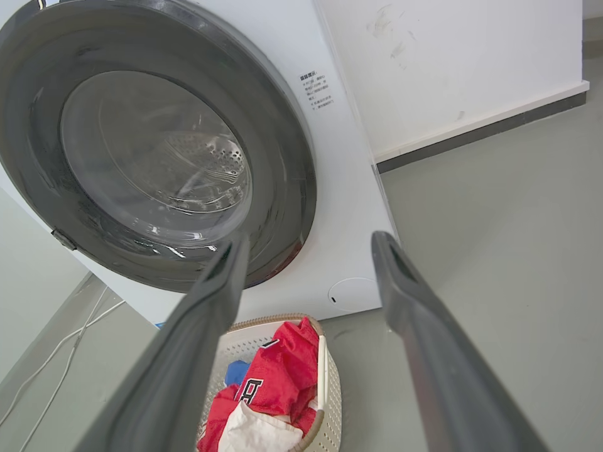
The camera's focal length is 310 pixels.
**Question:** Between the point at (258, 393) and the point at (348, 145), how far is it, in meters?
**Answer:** approx. 0.431 meters

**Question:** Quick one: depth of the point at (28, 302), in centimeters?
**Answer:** approx. 115.0 centimeters

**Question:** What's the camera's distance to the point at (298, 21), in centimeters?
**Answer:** approx. 34.8 centimeters

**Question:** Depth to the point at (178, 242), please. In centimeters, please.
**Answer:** approx. 59.1 centimeters

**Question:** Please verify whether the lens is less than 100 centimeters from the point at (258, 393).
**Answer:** yes

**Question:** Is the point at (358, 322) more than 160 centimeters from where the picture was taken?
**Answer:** no

